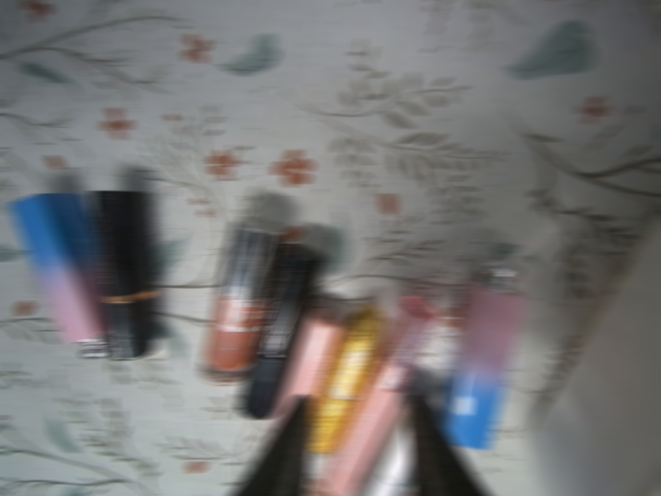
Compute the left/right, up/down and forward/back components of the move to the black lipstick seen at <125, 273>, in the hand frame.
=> Estimate: 11.6 cm to the left, 1.6 cm up and 5.5 cm forward.
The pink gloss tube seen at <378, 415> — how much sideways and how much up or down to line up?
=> Jog 0.6 cm to the right and 4.3 cm down.
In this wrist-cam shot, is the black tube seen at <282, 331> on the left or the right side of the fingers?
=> Left!
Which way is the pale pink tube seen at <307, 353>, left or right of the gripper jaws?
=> The pale pink tube seen at <307, 353>? left.
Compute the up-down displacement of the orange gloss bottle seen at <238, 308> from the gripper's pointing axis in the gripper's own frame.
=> I'd say 0.5 cm up.
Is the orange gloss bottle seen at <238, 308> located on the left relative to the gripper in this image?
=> yes
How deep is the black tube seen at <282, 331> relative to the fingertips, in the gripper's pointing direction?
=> Approx. 4.2 cm.
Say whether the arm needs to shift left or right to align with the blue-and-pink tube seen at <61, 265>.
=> From what I can see, left.
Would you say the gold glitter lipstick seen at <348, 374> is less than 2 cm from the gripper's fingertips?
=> no
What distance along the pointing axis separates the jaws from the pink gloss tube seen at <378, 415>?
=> About 3.0 cm along the axis.
